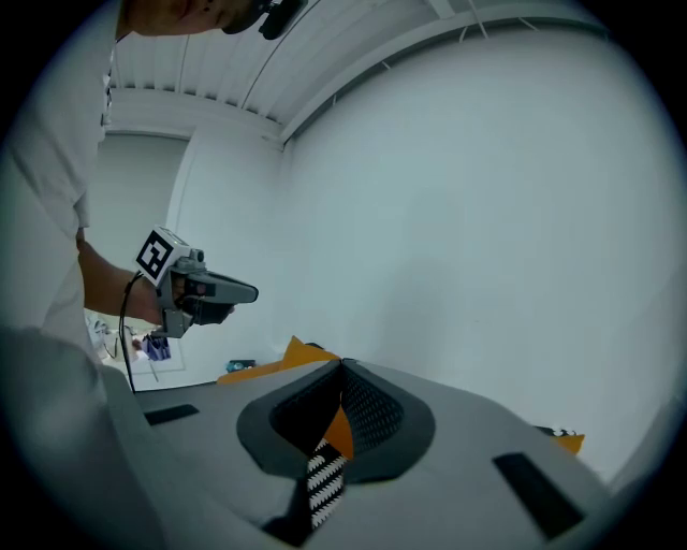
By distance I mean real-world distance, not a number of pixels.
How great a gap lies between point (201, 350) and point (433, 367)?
173.5 cm

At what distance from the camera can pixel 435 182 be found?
23.52 inches

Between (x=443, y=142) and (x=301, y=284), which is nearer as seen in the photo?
(x=443, y=142)

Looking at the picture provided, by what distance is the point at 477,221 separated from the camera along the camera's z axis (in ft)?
1.62

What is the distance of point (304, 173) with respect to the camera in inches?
52.39

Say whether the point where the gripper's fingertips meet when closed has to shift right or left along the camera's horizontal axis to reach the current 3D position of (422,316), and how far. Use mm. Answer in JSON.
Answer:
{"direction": "right", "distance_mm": 338}

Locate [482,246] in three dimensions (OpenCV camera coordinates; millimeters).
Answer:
(507, -116, 486)

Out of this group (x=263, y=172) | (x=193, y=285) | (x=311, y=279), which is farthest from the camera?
(x=263, y=172)

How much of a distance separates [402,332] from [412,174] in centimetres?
75.1

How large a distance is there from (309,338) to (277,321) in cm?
51.4

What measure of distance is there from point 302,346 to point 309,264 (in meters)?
0.57

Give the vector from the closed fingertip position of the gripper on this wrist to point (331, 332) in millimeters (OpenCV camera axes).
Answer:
(-80, 298, 905)

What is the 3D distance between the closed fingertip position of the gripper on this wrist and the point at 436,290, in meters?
0.63

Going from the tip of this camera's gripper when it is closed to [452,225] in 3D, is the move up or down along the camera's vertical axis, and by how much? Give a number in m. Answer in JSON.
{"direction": "up", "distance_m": 0.264}

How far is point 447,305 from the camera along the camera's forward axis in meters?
0.57

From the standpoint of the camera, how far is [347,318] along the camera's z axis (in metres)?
0.93

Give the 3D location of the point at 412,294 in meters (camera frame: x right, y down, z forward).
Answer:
(0.298, 0.074, 0.678)

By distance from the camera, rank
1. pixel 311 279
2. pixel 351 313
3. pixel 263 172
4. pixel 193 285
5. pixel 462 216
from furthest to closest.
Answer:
pixel 263 172 > pixel 311 279 > pixel 351 313 > pixel 462 216 > pixel 193 285

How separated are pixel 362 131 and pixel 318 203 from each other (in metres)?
0.61

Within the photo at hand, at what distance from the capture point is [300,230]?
1.28 metres

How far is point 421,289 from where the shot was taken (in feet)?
2.14

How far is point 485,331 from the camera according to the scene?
467 mm

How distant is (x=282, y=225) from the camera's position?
4.868 feet

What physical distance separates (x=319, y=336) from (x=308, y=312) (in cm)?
19.9

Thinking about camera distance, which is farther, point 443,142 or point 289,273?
point 289,273

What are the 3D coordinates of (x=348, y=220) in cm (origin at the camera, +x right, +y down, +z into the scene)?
(2.2, -34.6, 94.8)

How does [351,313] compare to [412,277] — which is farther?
[351,313]
